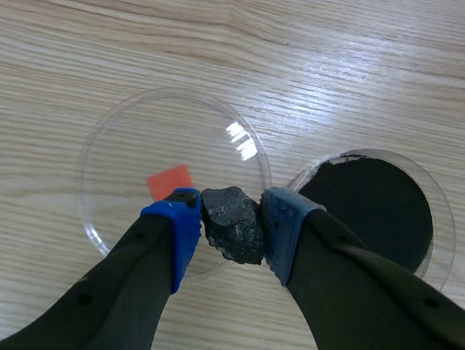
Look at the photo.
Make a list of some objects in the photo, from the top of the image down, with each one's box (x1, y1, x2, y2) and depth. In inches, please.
- clear plastic petri dish: [79, 89, 271, 278]; 6.6 in
- clear plastic petri dish: [290, 149, 456, 290]; 7.0 in
- black powder: [300, 155, 433, 272]; 6.8 in
- red square: [147, 164, 193, 202]; 6.6 in

